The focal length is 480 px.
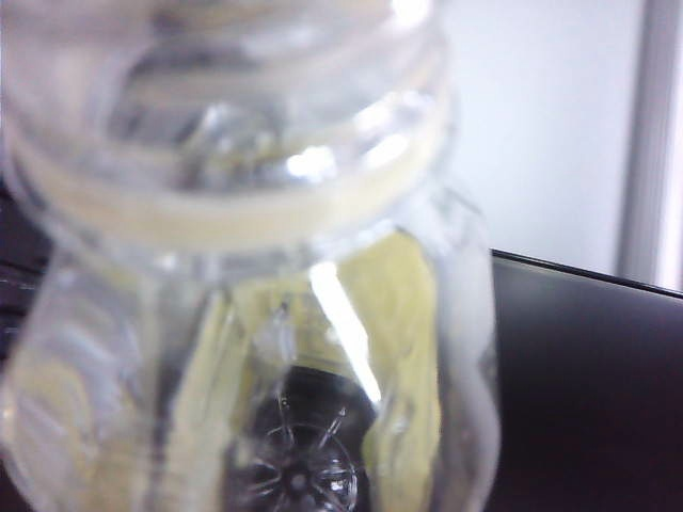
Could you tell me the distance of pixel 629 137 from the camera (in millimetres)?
363

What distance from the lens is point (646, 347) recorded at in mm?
214

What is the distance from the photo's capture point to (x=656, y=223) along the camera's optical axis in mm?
350

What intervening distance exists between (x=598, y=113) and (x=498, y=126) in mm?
77

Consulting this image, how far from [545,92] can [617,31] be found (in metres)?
0.079

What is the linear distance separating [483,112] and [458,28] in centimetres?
6.9

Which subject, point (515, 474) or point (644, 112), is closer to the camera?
point (515, 474)

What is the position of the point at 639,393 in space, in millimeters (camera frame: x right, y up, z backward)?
(126, -60, -210)

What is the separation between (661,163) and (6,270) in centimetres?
41.2

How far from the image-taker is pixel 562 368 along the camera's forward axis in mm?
211

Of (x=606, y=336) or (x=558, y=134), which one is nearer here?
(x=606, y=336)

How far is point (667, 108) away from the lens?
1.204 feet

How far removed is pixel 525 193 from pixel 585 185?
0.149 feet

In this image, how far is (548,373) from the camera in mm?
210

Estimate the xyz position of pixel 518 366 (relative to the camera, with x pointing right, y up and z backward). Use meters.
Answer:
(0.074, -0.048, -0.210)

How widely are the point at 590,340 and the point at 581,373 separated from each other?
1.5 cm

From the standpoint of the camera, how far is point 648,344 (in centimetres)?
21.4

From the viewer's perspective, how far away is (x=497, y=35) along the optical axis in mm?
375

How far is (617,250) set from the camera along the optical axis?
1.133 feet

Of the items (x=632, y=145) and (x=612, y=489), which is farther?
(x=632, y=145)

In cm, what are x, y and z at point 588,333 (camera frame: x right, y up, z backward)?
(10.6, -3.5, -21.4)
